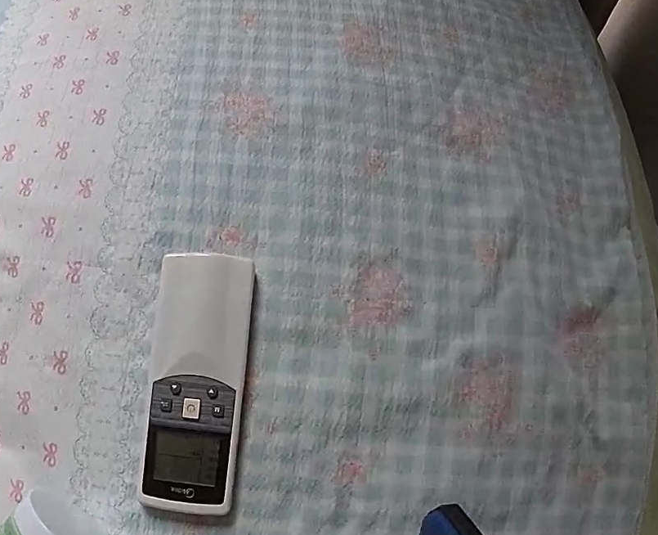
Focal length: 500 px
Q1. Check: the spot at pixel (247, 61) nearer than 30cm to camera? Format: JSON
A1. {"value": false}

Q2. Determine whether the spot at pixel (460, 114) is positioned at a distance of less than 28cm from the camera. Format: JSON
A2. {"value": false}

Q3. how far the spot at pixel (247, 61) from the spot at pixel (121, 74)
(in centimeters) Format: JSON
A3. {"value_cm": 9.9}

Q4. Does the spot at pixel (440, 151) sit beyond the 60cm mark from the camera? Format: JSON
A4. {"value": false}

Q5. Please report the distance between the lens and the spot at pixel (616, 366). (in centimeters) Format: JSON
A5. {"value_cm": 32.1}

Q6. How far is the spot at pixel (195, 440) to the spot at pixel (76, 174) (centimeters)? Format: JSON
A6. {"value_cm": 20.6}

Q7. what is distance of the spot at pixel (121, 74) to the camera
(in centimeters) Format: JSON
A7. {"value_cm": 35.4}

